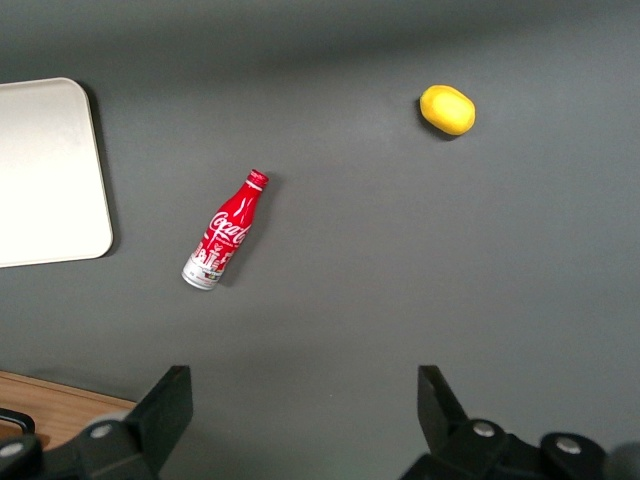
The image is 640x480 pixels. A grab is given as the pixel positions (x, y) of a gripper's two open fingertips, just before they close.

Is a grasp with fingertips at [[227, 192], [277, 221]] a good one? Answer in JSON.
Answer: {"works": false, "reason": "slips"}

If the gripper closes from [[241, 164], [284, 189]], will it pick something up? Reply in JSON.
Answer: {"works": false, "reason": "off_balance"}

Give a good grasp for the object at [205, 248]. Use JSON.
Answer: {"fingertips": [[208, 216], [249, 243]]}

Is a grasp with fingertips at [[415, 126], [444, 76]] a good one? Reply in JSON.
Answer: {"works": true}

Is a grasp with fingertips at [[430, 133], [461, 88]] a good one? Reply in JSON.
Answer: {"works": true}

